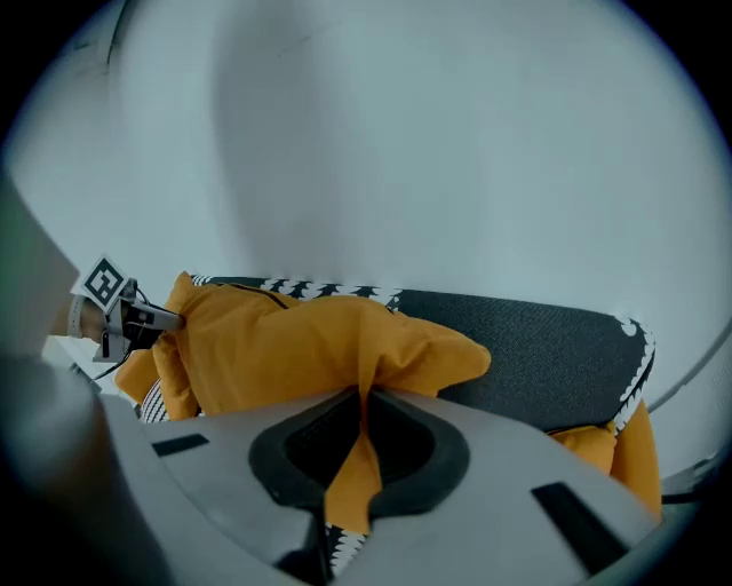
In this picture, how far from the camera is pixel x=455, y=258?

7.7 in

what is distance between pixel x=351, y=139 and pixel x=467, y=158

5.0 in

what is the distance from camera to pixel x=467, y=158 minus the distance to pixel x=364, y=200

-2.6 in

